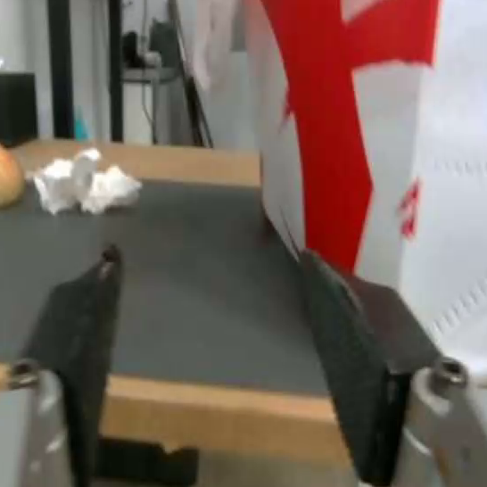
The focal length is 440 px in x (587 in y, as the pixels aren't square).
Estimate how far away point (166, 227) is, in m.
0.456
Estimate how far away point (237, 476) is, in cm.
127.3
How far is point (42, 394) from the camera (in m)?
0.079
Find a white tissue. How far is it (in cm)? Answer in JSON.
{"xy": [68, 184], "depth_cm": 47.0}
